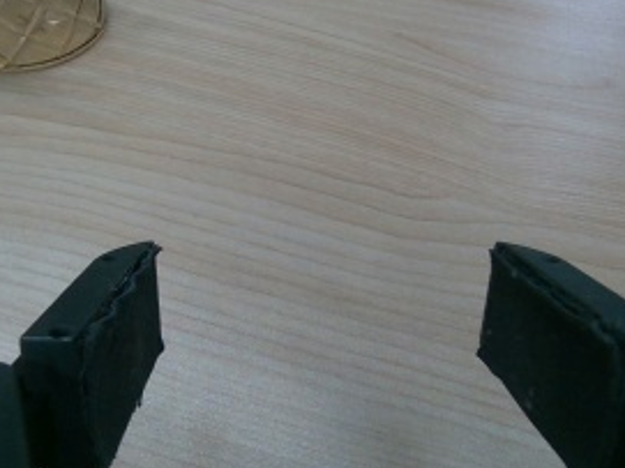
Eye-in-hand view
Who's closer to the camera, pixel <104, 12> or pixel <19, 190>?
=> Of pixel <104, 12> and pixel <19, 190>, the camera is closer to pixel <19, 190>.
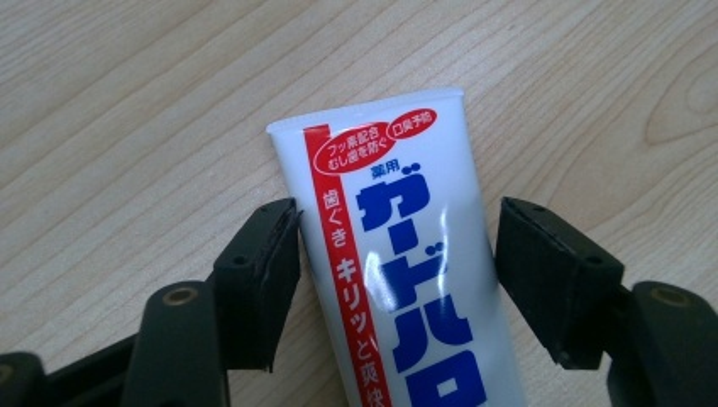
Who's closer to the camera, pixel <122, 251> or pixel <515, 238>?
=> Of pixel <122, 251> and pixel <515, 238>, the camera is closer to pixel <515, 238>.
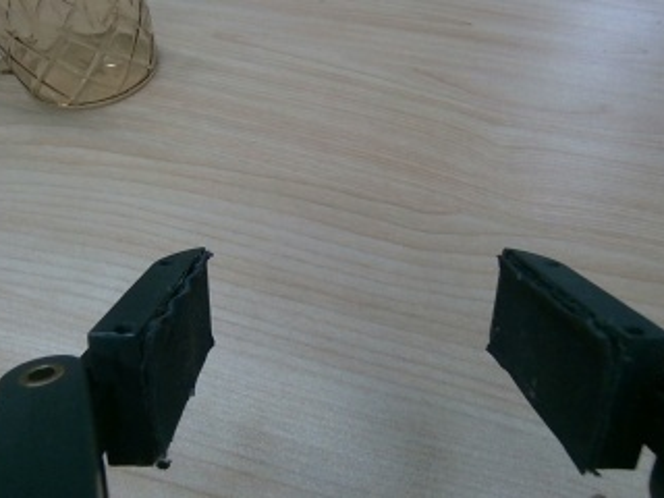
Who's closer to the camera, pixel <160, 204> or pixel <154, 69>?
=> Of pixel <160, 204> and pixel <154, 69>, the camera is closer to pixel <160, 204>.
